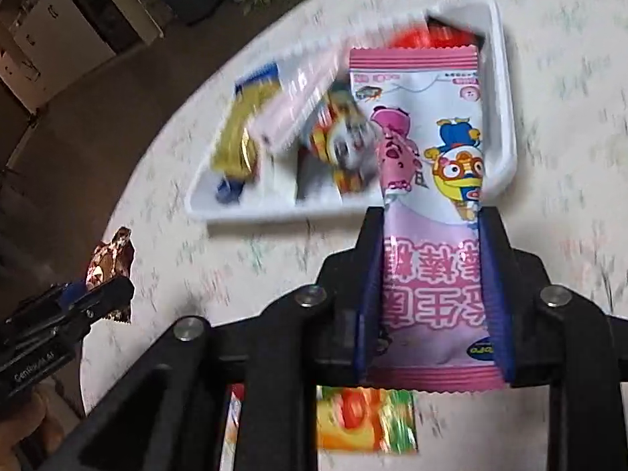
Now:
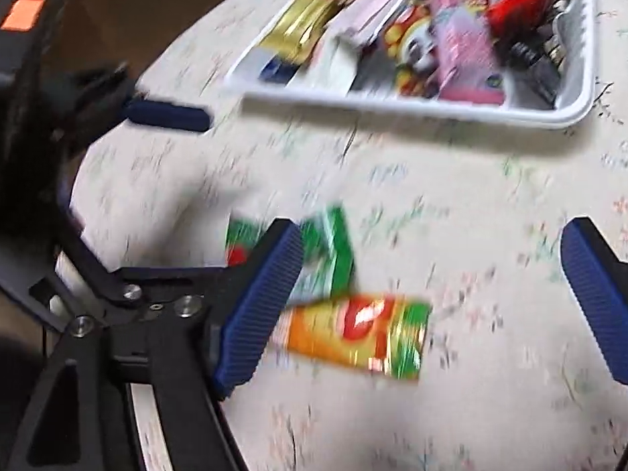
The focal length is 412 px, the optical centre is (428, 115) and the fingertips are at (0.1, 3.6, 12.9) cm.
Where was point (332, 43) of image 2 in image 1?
[268, 157]
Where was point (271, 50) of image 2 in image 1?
[218, 171]
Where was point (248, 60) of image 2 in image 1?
[201, 185]
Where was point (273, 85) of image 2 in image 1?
[228, 206]
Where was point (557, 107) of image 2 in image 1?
[485, 171]
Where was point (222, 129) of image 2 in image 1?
[196, 254]
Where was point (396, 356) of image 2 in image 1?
[393, 434]
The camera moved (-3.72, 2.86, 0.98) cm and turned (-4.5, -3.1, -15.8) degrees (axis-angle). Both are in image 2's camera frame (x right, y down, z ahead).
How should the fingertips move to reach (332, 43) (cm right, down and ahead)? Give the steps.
Same point in image 1: (268, 157)
Lens distortion: too large to triangulate
Depth ≈ 30.7 cm
Right of the camera ≈ -7.4 cm
Down from the camera ≈ -5.6 cm
Offset = (right, down, depth) - fingertips = (-7.4, -5.6, 30.7) - (0.1, 3.6, 12.9) = (-7.5, -9.2, 17.8) cm
Between the fingers? no
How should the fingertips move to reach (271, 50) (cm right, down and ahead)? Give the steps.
Same point in image 1: (218, 171)
Lens distortion: too large to triangulate
Depth ≈ 32.9 cm
Right of the camera ≈ -13.4 cm
Down from the camera ≈ -5.5 cm
Offset = (right, down, depth) - fingertips = (-13.4, -5.5, 32.9) - (0.1, 3.6, 12.9) = (-13.5, -9.1, 20.0) cm
Between the fingers? no
